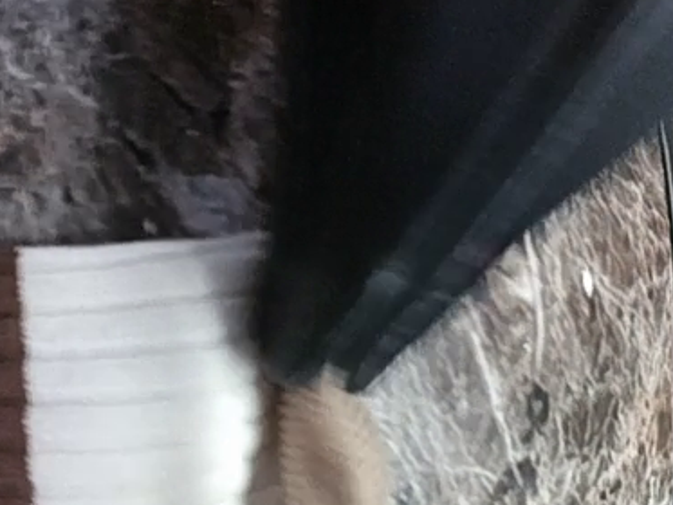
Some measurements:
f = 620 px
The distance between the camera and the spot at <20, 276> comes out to 3 in.
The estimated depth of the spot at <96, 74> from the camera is 4 in.
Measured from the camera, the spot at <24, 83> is 3 in away.
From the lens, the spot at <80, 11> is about 3 in away.
